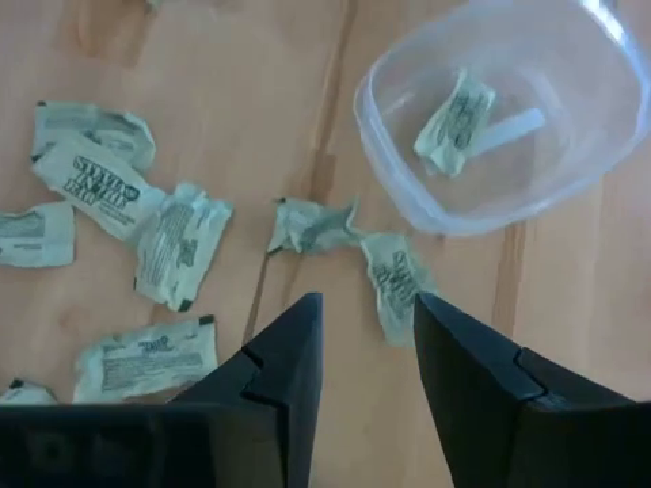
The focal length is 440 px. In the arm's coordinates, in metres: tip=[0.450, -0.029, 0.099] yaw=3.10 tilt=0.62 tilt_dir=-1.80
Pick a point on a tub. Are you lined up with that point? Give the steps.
Tub: at (509, 109)
Going straight down, the gripper lands at: (329, 335)
Offset right in the image ≈ 0.103 m
Offset up in the image ≈ 0.126 m
Image right, in the arm's axes = (cos(yaw), sin(yaw)) = (cos(3.10), sin(3.10)) = (-0.999, 0.042)
Image up, in the arm's axes = (-sin(yaw), cos(yaw)) = (-0.042, -0.999)
Move = offset right · image right + offset up · image up = 0.103 · (-0.999, 0.042) + 0.126 · (-0.042, -0.999) = (-0.108, -0.122) m
New position = tip + move = (0.450, -0.029) + (-0.108, -0.122) = (0.342, -0.151) m
Distance to move = √((-0.108)² + (-0.122)²) = 0.163 m
Lined up (within 0.02 m)? 0.163 ≥ 0.02, so no
